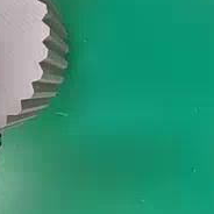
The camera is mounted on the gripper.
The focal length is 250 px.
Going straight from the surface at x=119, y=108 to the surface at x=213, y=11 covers 143 millimeters.
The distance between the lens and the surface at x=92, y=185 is 282 millimeters.
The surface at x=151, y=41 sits 263 millimeters from the camera.
